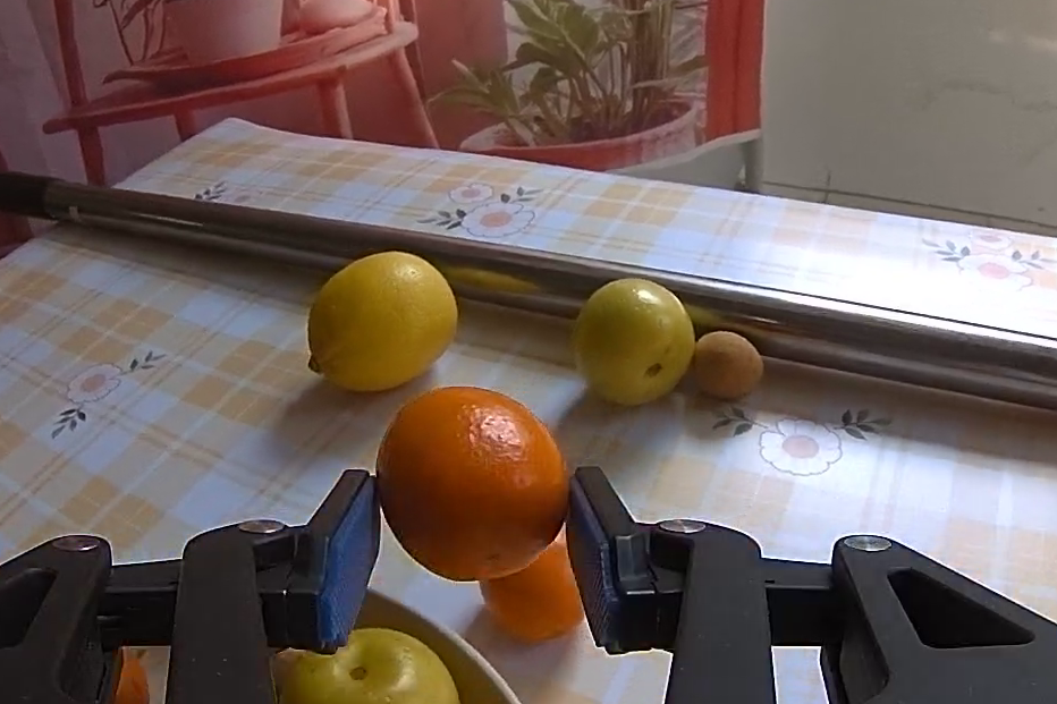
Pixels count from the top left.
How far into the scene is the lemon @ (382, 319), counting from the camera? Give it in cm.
I'd estimate 33.1 cm.
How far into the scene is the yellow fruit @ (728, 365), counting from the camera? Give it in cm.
I'd estimate 31.0 cm.
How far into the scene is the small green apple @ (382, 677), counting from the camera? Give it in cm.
I'd estimate 18.9 cm.
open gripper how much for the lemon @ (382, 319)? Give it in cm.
Around 6.0 cm, I'd say.
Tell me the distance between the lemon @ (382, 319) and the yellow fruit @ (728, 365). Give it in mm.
About 135 mm, straight-line.
